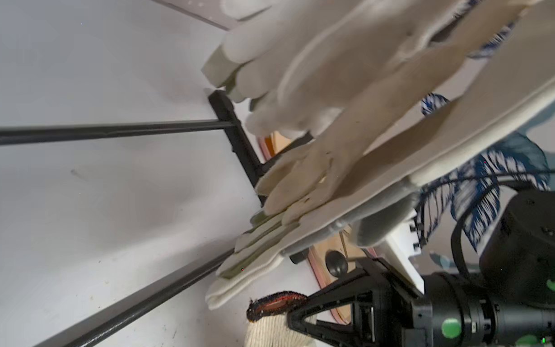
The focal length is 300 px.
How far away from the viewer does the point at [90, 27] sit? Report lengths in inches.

16.2 inches

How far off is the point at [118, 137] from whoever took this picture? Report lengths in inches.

14.2 inches

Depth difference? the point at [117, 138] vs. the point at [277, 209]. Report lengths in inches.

5.3 inches

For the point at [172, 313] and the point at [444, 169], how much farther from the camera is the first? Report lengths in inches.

6.1 inches

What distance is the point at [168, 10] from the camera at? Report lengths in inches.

23.1 inches

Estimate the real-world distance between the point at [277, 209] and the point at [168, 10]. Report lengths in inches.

20.6 inches

